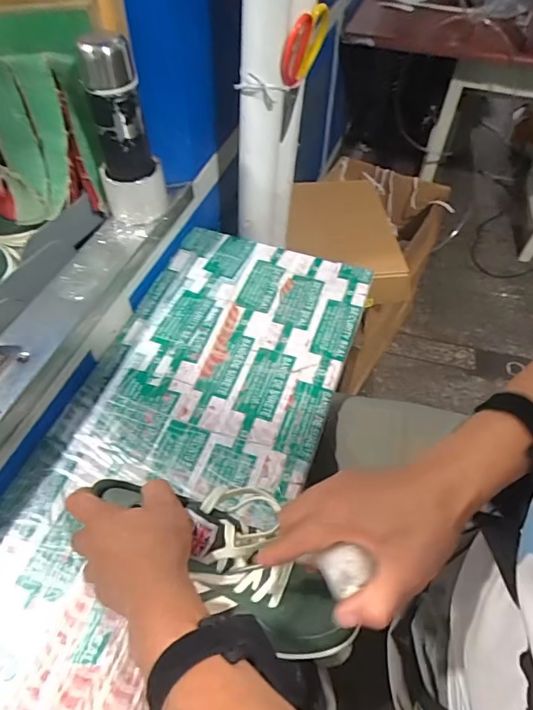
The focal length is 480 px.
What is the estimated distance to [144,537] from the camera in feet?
1.232

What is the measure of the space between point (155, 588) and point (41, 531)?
0.250 metres

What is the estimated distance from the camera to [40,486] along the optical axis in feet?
1.801

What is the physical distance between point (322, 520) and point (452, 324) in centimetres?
140.6

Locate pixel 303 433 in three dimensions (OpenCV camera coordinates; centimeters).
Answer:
(4.6, 9.7, 59.6)

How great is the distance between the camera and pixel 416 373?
149.3cm

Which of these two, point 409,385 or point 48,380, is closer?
point 48,380

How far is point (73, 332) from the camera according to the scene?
597mm

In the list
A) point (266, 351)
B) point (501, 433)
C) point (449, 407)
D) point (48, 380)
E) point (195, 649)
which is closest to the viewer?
point (195, 649)

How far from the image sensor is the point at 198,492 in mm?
549

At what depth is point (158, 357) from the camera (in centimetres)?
66.4

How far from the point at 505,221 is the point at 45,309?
1871 mm

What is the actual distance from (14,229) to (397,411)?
0.612 metres

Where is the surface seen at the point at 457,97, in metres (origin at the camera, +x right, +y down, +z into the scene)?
(0.591, -0.799, 1.484)

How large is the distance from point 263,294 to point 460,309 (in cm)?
114.8

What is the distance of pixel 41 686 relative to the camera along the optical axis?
43.7 centimetres

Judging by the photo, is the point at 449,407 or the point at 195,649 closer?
the point at 195,649

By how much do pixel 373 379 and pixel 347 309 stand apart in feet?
2.619

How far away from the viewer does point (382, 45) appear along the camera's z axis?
1460 mm

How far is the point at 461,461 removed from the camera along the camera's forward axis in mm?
350

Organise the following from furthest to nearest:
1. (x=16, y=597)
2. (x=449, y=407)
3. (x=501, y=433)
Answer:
(x=449, y=407) > (x=16, y=597) > (x=501, y=433)

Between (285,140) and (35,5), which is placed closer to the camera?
(35,5)

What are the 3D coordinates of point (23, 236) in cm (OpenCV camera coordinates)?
(-36.6, -17.9, 72.1)
